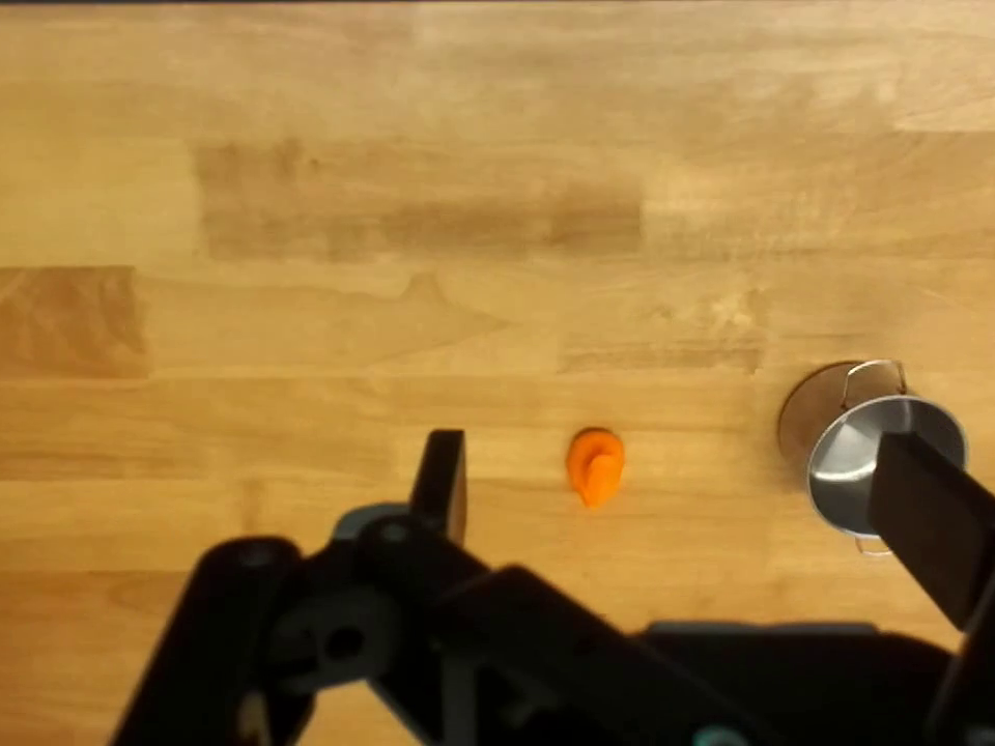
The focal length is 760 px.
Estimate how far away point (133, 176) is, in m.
0.465
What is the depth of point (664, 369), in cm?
50.4
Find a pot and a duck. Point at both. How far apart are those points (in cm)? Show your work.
Pot: at (840, 457), depth ≈ 51.8 cm
Duck: at (596, 469), depth ≈ 48.7 cm
Gap across the image ≈ 16.9 cm
Depth gap = 51.8 − 48.7 = 3.1 cm
Distance = √(gap across the image² + depth gap²) = √(16.9² + 3.1²) = 17.2 cm
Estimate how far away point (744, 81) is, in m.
0.439
